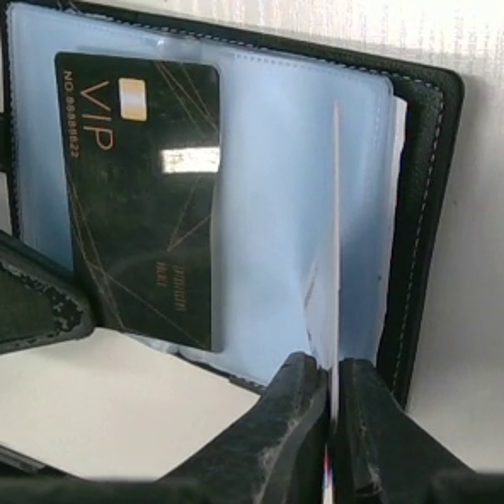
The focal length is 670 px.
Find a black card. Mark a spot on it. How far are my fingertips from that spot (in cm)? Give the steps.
Where the fingertips would meet: at (330, 371), depth: about 14.9 cm
Black card: at (138, 118), depth: about 19.0 cm
Forward = object depth - fingertip depth = 19.0 - 14.9 = 4.1 cm
Right of the fingertips: about -5.5 cm
Down from the fingertips: about -6.7 cm
Total distance = sqrt(forward^2 + right^2 + down^2) = sqrt(4.1^2 + (-5.5)^2 + (-6.7)^2) = 9.6 cm
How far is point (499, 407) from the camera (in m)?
0.17
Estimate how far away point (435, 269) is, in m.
0.17
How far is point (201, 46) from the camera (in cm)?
17.6
